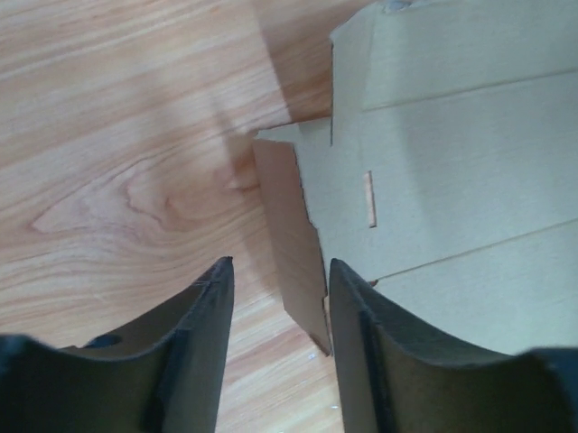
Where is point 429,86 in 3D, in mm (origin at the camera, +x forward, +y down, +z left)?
(192, -64, -69)

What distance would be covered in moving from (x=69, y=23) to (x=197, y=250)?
4.14 inches

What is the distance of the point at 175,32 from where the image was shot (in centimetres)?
15.9

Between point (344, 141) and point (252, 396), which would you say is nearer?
point (344, 141)

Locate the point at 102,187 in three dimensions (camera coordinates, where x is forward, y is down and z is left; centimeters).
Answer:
(16.5, -1.3, 8.0)

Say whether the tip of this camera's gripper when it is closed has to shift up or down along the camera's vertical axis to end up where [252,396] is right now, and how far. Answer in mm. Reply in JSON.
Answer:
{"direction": "down", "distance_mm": 80}

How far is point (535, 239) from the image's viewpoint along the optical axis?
0.785 feet

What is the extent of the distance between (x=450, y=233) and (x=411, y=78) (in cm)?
9.0

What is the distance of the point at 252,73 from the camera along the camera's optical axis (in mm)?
171

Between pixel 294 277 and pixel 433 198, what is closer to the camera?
pixel 294 277

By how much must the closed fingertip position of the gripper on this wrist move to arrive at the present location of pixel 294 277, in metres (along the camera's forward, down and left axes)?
(0.028, 0.009, -0.006)

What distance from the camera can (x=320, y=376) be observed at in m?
0.221

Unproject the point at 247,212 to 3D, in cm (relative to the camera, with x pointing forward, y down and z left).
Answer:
(18.6, -0.2, 2.0)

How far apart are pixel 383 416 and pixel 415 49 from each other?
159mm

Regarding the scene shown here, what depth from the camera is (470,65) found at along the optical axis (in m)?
0.192

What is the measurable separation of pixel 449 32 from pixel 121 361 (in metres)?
0.189

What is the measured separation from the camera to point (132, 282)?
17.9 cm

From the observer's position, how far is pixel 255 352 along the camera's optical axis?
0.206 m

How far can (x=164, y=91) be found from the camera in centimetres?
16.3

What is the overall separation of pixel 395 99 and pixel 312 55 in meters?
0.046

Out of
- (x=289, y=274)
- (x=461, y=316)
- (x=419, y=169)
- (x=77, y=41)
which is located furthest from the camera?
(x=461, y=316)

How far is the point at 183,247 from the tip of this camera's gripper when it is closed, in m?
0.056

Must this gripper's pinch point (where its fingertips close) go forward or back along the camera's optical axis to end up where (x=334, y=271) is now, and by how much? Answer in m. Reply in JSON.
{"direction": "back", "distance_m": 0.020}

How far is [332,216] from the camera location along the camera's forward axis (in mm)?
198

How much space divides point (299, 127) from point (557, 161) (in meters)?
0.160

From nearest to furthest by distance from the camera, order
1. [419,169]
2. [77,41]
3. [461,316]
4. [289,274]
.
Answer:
[77,41], [289,274], [419,169], [461,316]

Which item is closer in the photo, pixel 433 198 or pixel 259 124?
pixel 259 124
